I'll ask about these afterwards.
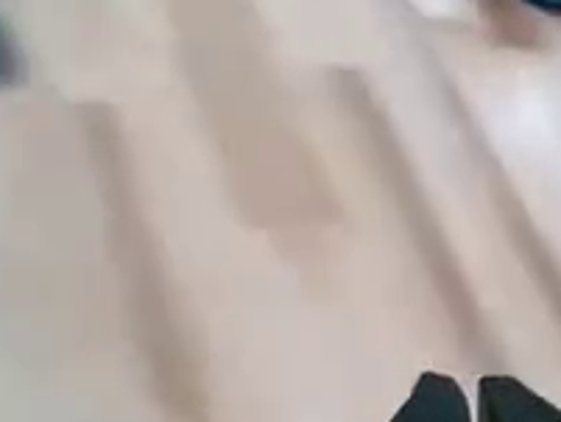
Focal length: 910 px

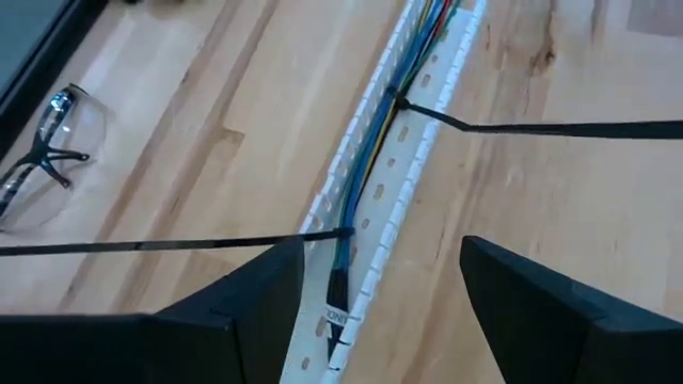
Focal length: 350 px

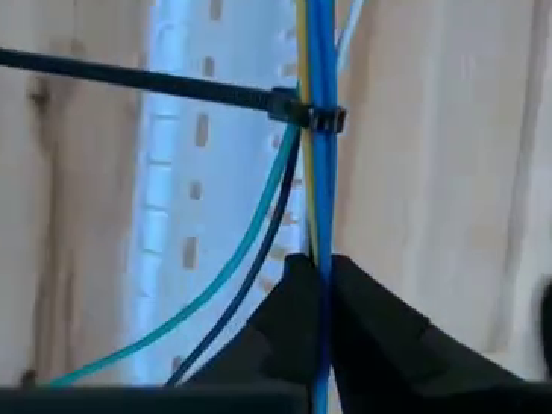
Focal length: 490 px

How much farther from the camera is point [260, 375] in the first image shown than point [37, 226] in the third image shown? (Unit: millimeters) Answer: 107 mm.
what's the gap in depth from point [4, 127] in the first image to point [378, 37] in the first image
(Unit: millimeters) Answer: 111 mm.
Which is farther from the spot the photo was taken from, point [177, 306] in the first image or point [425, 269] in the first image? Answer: Point [425, 269] in the first image.
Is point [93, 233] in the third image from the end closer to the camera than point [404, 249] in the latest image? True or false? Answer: False.
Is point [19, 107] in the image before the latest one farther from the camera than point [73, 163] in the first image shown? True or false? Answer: True.
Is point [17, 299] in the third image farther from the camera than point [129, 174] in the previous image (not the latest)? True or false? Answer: False.
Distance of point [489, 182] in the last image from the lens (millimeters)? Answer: 247 mm.
